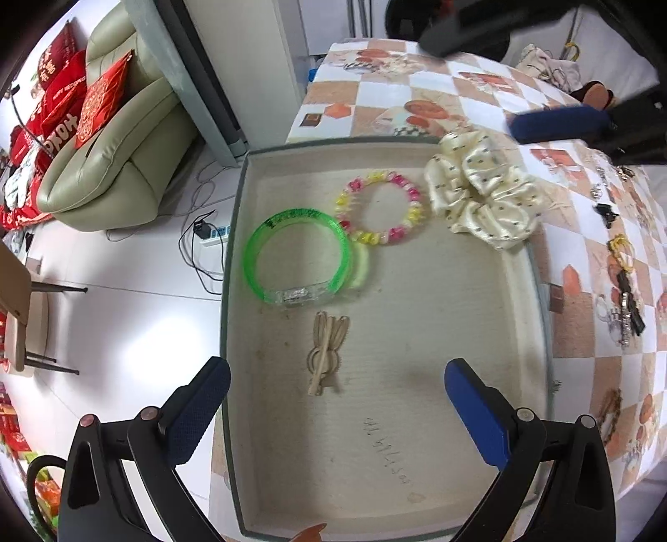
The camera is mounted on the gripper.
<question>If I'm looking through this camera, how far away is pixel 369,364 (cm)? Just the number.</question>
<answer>16.1</answer>
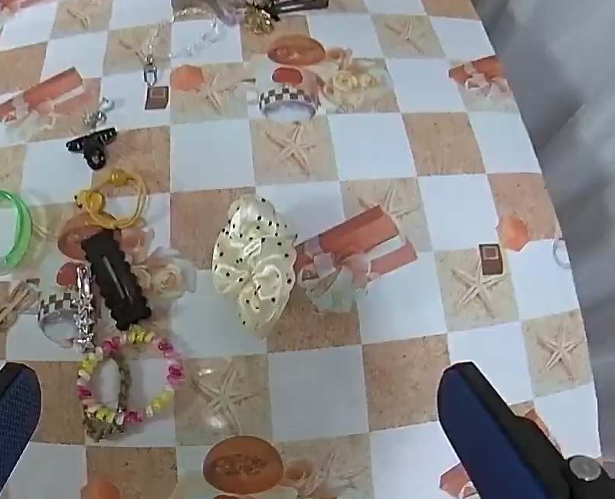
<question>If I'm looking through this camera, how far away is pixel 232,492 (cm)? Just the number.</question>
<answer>28.6</answer>
